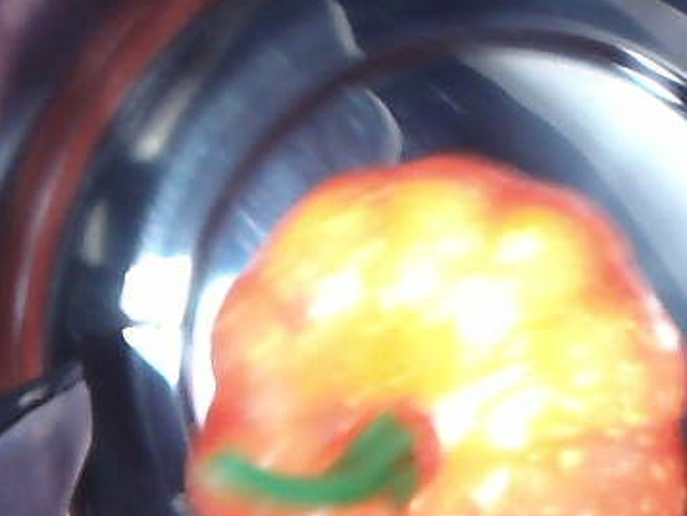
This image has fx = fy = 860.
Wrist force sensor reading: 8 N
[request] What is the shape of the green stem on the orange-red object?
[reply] The green stem has a curved, bent shape.
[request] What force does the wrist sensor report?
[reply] The wrist sensor reports a force of 8 N.
[request] How much distance separates the camera from the spot at 233,335 in inches? Reply in plain English.
[reply] I'd say 4.9 inches.
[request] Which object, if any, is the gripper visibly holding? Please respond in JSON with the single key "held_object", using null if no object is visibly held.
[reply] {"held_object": null}
[request] How distant is the spot at 33,14 from the orange-red pumpkin @ 447,395 in inches? Reply in plain English.
[reply] About 3.7 inches, straight-line.
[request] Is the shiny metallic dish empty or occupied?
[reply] The shiny metallic dish is occupied.
[request] Is the spot at 380,31 further away from the camera than the spot at 218,389?
[reply] Yes.
[request] Is the orange-red pumpkin @ 447,395 more distant from the camera than 10 inches?
[reply] No.
